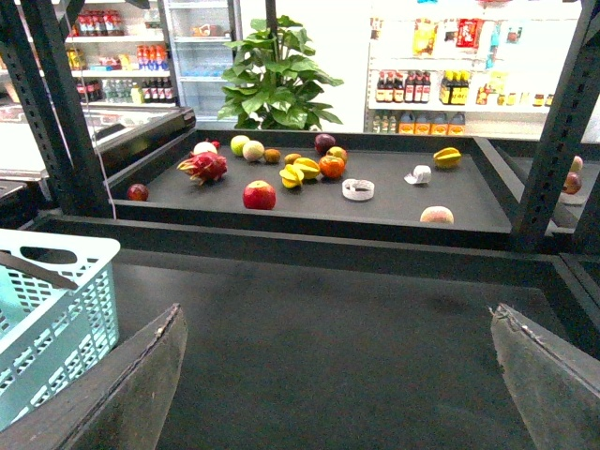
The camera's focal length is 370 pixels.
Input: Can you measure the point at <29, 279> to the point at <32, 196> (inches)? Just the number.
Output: 16.7
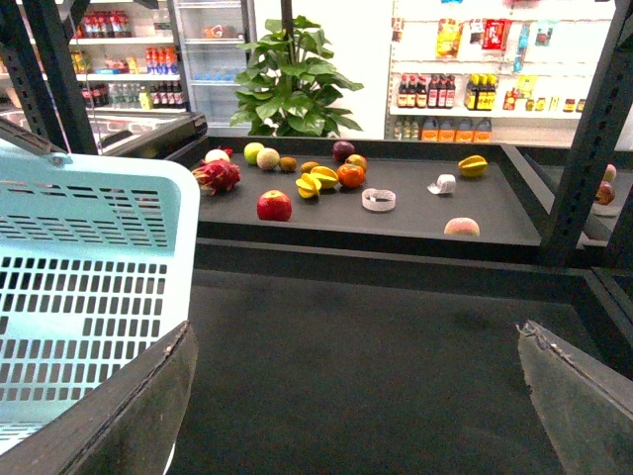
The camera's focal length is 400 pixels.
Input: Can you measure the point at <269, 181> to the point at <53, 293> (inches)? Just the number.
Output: 35.7
